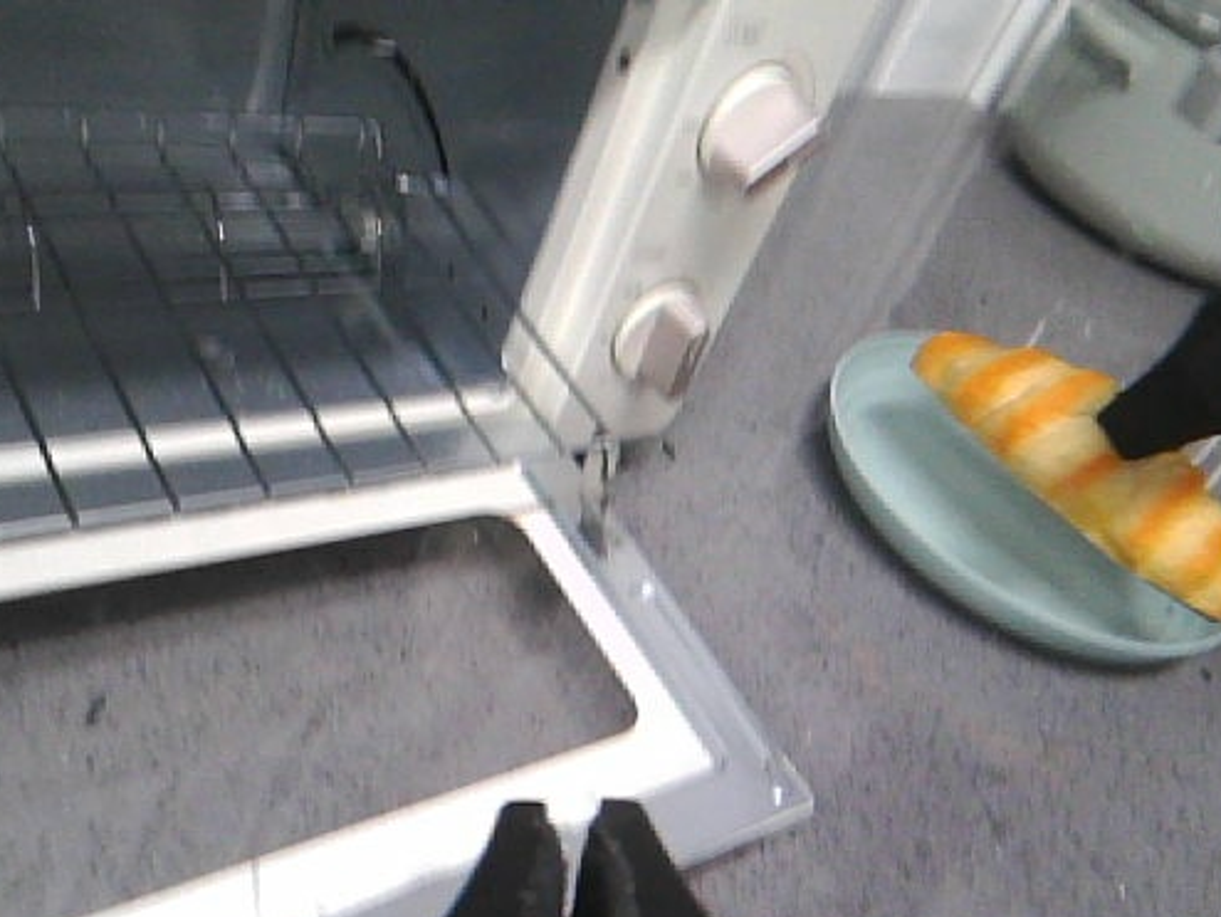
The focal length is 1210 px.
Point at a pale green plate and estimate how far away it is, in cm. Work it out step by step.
Position in the image: (925, 480)
Edge pixels: (836, 376), (1154, 662)
Apparent size = sqrt((1154 - 836)^2 + (662 - 376)^2) = 428 px
True size ≈ 17.9 cm
Depth = focal length * true size / apparent size = 1210 * 17.9 / 428 = 50.6 cm
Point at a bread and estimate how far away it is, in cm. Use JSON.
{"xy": [1150, 512], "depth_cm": 45.9}
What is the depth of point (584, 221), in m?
0.374
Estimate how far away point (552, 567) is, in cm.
39.6
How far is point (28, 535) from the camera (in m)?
0.313
